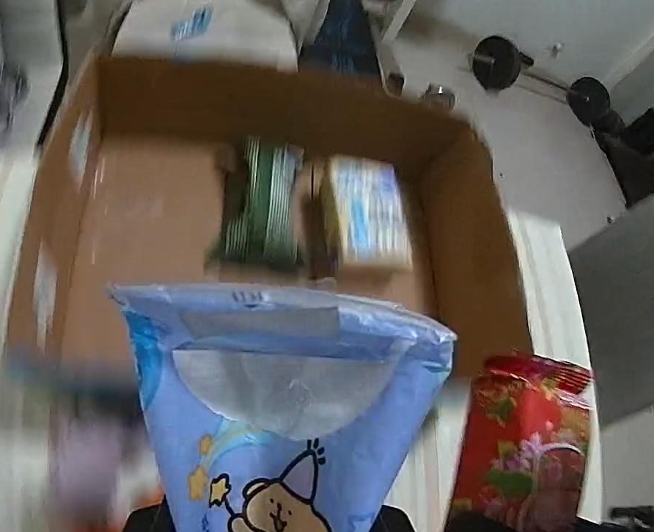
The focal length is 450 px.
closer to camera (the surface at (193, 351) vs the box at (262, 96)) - The surface at (193, 351)
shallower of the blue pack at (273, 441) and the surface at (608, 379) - The blue pack at (273, 441)
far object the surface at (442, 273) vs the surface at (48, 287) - The surface at (442, 273)
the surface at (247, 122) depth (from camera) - 370 mm
